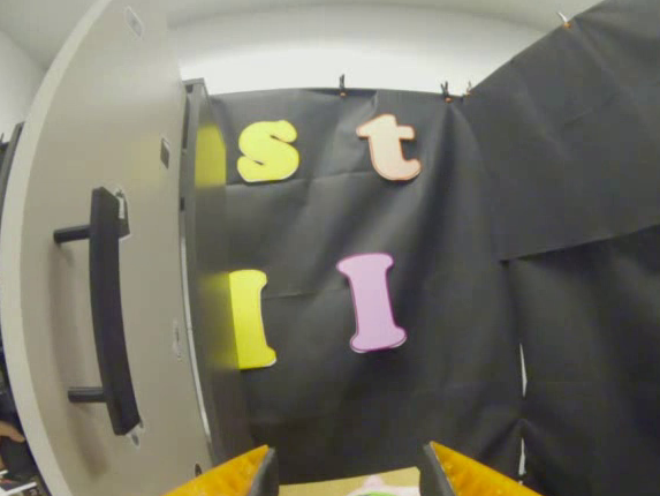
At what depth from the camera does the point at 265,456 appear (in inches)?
5.05

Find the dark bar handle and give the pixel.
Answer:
(106, 310)

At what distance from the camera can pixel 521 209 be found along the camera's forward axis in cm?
79.1

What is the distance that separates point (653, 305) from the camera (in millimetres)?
454

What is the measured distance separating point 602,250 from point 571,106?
0.353 metres

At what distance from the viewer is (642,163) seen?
46.7 cm

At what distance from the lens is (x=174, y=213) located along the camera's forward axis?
409 mm

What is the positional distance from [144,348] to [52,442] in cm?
15.8

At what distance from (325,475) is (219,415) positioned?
0.555 m

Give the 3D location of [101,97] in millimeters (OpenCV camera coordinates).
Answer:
(-153, -124, 198)

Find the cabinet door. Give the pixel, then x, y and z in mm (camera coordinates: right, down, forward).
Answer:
(67, 264), at (-134, 3, 154)

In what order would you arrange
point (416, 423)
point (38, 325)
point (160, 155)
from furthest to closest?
1. point (416, 423)
2. point (160, 155)
3. point (38, 325)

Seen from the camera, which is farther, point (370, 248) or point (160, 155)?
point (370, 248)

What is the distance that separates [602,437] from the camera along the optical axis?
1.665 ft

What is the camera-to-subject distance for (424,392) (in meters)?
0.800

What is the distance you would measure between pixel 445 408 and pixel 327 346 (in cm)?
34.1

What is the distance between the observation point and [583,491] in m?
0.504

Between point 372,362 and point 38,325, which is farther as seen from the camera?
point 372,362

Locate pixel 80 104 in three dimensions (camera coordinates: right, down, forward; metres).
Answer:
(-0.147, -0.105, 0.168)
